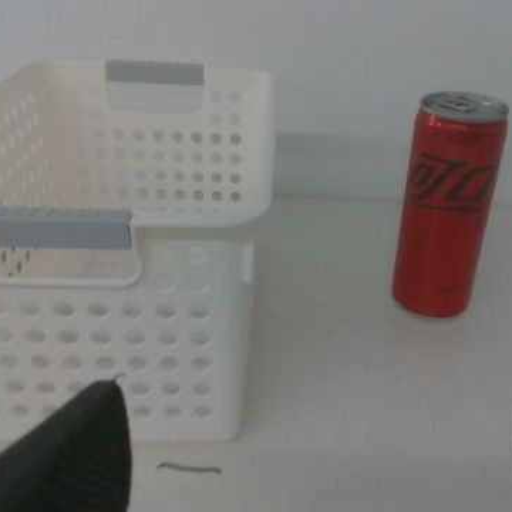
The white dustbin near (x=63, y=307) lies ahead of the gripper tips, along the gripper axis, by 165 mm.
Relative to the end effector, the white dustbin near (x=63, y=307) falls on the left.
